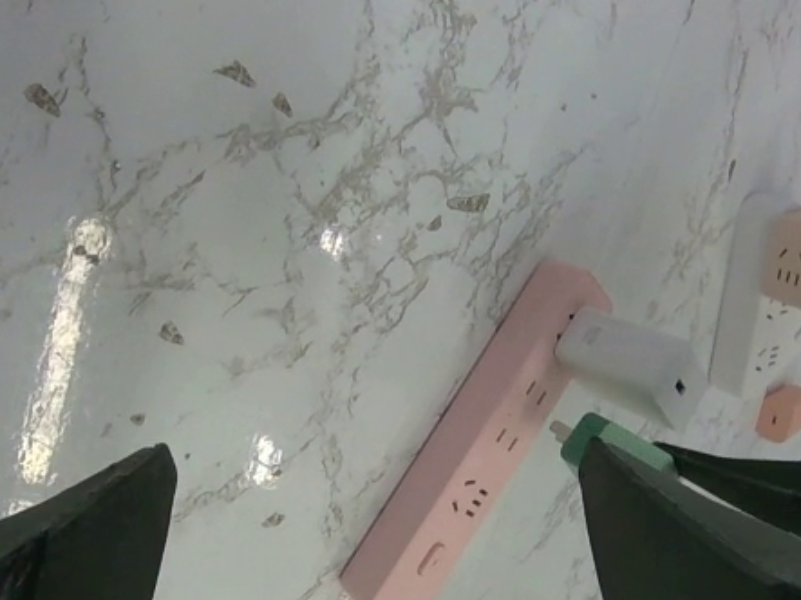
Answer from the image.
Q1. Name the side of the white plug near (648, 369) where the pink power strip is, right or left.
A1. left

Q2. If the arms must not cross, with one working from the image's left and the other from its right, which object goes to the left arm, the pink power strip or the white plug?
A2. the pink power strip

